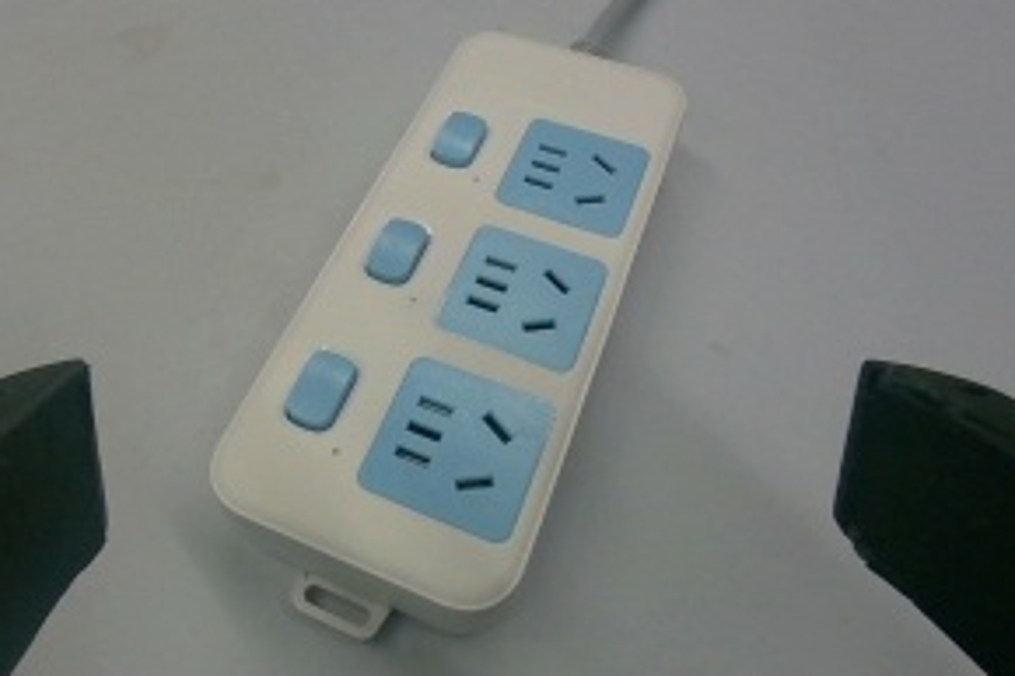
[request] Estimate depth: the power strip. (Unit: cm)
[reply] 16.2
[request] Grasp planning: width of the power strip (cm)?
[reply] 6.8
